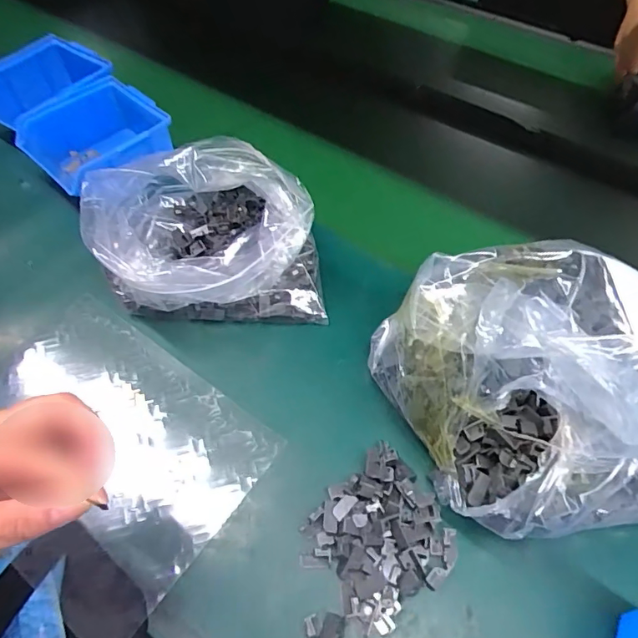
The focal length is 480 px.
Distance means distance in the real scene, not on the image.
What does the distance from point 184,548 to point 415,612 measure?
6.48 inches

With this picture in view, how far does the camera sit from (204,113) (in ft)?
2.223

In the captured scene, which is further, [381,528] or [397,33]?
[397,33]

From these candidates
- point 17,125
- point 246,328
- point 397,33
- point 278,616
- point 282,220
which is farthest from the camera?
point 397,33

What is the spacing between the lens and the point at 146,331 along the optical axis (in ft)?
1.440

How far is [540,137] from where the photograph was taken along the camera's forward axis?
63.9 cm

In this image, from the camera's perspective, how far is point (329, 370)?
16.51 inches

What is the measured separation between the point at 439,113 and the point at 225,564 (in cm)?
62.5

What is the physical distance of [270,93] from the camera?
90.1cm

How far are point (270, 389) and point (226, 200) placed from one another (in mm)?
200

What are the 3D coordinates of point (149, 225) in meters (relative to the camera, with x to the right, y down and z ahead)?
(-0.157, -0.086, 0.447)

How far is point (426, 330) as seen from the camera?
1.166ft

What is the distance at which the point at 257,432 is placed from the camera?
15.26 inches

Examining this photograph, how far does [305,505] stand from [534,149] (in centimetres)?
55.2

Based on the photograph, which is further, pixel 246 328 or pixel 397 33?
pixel 397 33

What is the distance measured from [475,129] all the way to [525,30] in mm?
287

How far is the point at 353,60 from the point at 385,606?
85.5cm

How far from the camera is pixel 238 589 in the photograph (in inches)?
12.60

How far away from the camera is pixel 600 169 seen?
0.605 metres

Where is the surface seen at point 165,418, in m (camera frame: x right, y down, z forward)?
(-0.126, 0.082, 0.396)

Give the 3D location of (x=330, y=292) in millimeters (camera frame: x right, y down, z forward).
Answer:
(11, -26, 467)

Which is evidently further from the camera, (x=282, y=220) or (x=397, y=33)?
(x=397, y=33)

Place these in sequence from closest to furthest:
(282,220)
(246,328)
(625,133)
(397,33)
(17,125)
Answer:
(282,220) → (246,328) → (17,125) → (625,133) → (397,33)
